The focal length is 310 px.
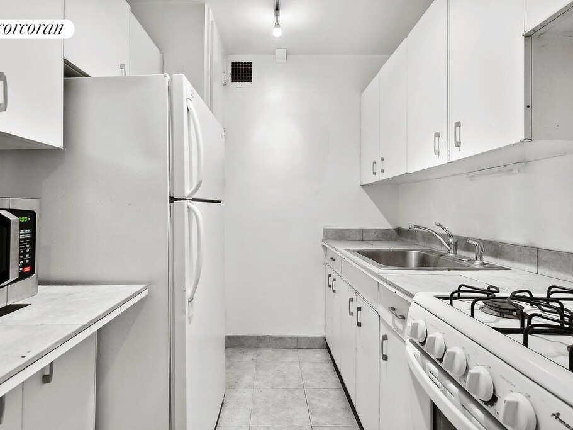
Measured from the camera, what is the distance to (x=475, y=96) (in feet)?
3.85

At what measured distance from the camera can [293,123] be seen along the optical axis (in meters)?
2.83

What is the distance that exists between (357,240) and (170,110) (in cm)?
202

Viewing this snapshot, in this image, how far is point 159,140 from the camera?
4.05 feet

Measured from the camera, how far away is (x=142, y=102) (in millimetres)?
1234

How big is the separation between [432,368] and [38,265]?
122 cm

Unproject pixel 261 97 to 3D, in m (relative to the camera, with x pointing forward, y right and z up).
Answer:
(2.82, -0.22, 1.06)

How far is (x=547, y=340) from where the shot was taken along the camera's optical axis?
2.03 ft

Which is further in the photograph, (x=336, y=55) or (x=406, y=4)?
(x=336, y=55)

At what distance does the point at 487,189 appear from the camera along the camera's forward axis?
5.44 ft

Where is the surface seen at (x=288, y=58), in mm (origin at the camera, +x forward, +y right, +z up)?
(2826, 17, 1412)

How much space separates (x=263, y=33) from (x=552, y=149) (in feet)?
6.95

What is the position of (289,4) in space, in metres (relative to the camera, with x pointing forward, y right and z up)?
(2.09, 0.02, 1.41)

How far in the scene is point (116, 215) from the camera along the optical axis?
1.25 metres

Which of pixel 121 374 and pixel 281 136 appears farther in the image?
pixel 281 136

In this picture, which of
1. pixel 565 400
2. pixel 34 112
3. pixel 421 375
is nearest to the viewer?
pixel 565 400

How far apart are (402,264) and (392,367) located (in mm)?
1121

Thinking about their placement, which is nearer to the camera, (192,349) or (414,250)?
(192,349)

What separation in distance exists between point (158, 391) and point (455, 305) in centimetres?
113

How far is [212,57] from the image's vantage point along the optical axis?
2144 millimetres

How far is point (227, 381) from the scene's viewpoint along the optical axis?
7.48 feet

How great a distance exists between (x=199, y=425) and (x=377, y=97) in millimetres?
2320

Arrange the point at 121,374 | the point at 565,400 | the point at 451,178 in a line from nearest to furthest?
the point at 565,400
the point at 121,374
the point at 451,178
